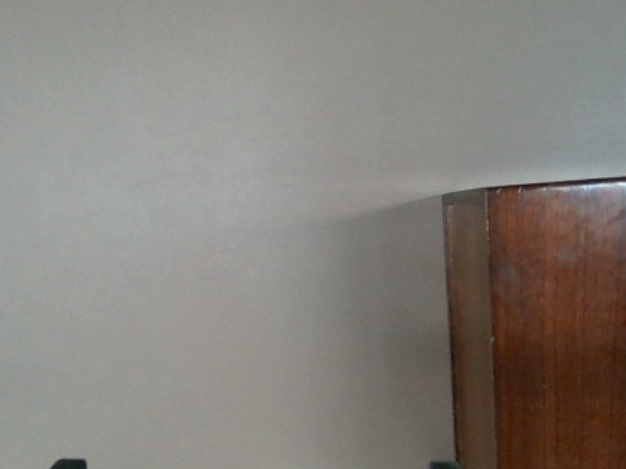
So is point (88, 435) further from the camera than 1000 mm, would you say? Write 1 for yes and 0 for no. 0
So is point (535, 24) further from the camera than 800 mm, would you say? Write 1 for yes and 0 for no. 0
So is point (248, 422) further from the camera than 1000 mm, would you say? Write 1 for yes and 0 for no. 0
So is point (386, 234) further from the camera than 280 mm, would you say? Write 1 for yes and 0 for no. 1
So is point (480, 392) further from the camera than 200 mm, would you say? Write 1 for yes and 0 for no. 1
